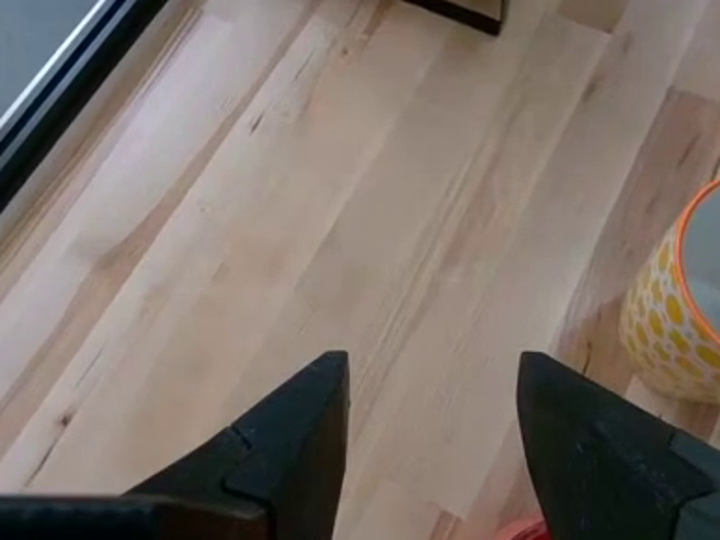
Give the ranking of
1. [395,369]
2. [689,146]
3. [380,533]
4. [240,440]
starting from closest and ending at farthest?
[240,440] < [380,533] < [395,369] < [689,146]

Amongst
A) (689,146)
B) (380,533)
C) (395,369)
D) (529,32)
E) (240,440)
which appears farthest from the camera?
(529,32)

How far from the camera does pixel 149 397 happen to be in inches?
12.67

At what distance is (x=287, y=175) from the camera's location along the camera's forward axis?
35.8cm

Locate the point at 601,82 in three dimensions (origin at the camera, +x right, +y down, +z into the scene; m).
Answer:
(0.146, -0.113, 0.357)

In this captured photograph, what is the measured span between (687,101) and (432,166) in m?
0.157

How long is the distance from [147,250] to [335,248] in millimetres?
109

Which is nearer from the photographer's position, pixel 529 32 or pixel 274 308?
pixel 274 308

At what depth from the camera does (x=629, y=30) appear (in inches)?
14.48

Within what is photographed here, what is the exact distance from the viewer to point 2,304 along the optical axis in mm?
349

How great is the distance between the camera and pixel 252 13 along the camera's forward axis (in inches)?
15.79

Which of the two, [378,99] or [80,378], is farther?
[378,99]

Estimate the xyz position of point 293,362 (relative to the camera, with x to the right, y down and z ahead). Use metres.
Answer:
(-0.035, 0.049, 0.320)

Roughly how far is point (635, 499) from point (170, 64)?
395 millimetres

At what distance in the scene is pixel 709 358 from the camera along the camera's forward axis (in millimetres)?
211

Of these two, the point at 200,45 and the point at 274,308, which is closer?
the point at 274,308

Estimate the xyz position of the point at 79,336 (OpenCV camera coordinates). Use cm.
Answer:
(-15.4, 3.6, 33.8)

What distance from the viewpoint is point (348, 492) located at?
29.5 cm

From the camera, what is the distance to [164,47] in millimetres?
398

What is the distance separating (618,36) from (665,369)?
0.221 m

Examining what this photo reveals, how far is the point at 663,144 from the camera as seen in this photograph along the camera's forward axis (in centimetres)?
33.9

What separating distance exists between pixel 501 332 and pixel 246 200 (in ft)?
0.537

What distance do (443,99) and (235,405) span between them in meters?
0.214
